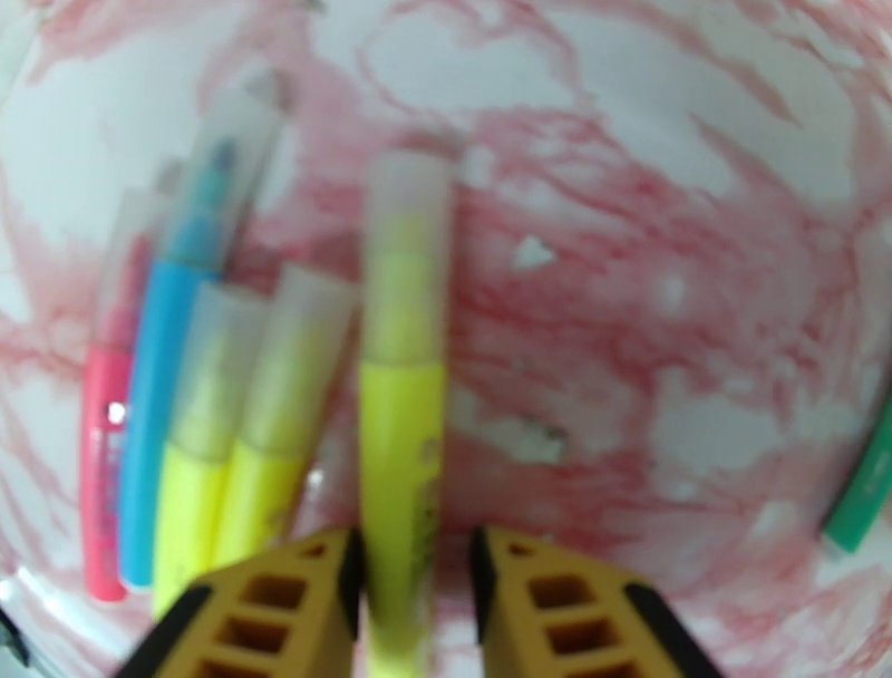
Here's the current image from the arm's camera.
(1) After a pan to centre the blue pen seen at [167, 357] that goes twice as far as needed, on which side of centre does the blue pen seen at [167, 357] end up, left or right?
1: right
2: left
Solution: 1: right
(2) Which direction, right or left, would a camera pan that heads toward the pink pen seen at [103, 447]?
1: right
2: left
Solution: 2: left
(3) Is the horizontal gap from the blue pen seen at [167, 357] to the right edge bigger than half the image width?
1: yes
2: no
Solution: 1: yes
